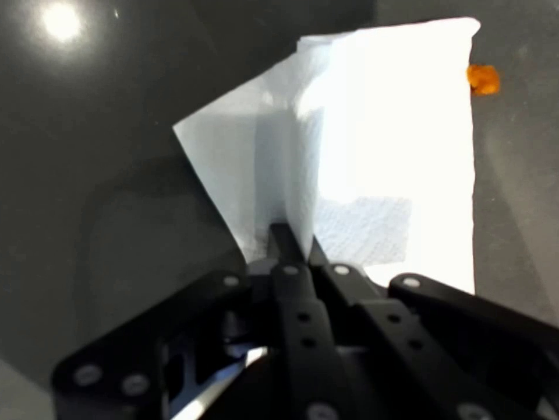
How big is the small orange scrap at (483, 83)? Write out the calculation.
Physical size: about 1.1 cm
Opposite edges: (483, 65), (483, 95)
Size in pixels = 95 - 65 = 30 px
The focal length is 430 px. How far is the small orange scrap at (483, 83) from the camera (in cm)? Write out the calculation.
Depth = focal length * physical size / size in pixels = 430 * 1.1 / 30 = 15.8 cm
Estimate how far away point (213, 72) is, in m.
0.154
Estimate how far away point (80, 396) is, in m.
0.080
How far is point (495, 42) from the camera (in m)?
0.157
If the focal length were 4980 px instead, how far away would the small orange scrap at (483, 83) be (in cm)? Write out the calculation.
Depth = focal length * physical size / size in pixels = 4980 * 1.1 / 30 = 182.6 cm
